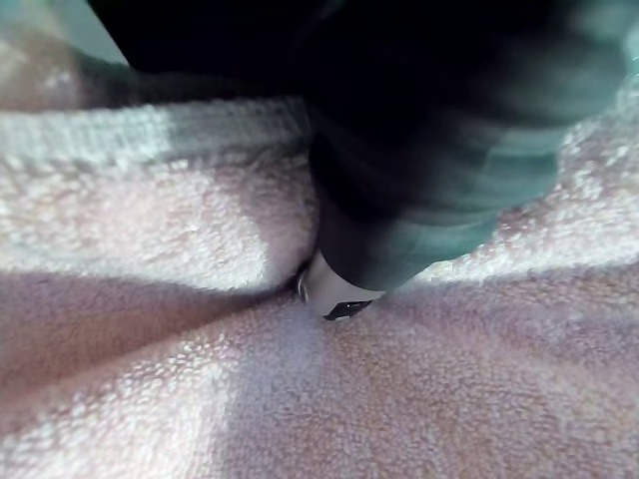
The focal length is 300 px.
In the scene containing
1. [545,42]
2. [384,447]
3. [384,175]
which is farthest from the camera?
[384,447]

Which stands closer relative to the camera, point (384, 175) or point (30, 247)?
point (384, 175)

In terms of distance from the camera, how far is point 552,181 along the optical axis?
0.213ft

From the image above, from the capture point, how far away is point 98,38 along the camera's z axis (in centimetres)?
9.4

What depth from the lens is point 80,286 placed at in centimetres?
8.6

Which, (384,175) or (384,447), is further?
(384,447)

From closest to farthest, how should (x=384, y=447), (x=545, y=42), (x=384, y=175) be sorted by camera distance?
1. (x=545, y=42)
2. (x=384, y=175)
3. (x=384, y=447)

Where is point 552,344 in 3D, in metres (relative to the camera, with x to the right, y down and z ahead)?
(0.066, 0.028, 0.087)

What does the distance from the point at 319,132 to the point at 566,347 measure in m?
0.09

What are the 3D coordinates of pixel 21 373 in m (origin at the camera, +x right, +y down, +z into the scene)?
(-0.084, 0.034, 0.082)

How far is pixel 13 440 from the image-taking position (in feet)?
0.25

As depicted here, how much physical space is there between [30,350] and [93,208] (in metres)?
0.04

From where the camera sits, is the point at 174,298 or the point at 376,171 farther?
the point at 174,298

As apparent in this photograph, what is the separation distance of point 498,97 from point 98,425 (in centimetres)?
11.4

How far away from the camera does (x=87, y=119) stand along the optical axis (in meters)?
0.09

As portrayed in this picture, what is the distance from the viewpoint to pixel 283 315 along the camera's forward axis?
98 millimetres

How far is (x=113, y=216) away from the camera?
0.08 m

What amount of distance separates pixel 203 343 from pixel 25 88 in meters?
0.10

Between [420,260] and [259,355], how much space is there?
0.183 ft

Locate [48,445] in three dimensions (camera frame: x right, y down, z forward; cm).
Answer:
(-7.1, 5.1, 7.6)

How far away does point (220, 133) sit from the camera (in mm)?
78

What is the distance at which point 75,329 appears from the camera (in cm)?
8.5

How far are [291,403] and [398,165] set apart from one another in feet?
0.23
